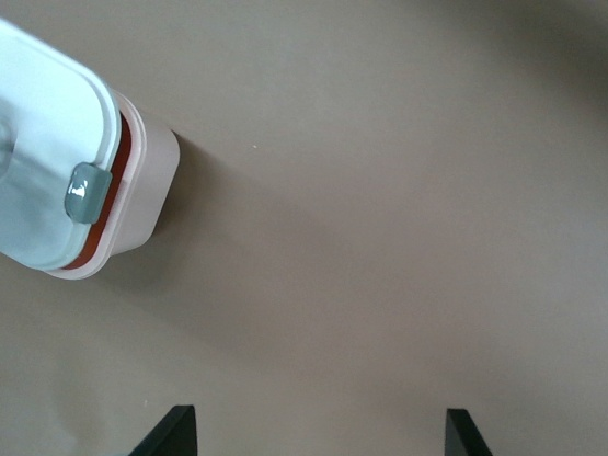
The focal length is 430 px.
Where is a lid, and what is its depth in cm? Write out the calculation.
Position in the image: (59, 112)
Endpoints: (60, 53), (60, 268)
Size in the image = 268 - 53 = 215 px
Actual size: about 23.4 cm
Distance from the camera = focal length * actual size / size in the image = 430 * 23.4 / 215 = 46.8 cm
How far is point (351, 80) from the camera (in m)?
0.574
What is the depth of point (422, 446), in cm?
65.0
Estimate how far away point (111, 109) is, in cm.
44.8
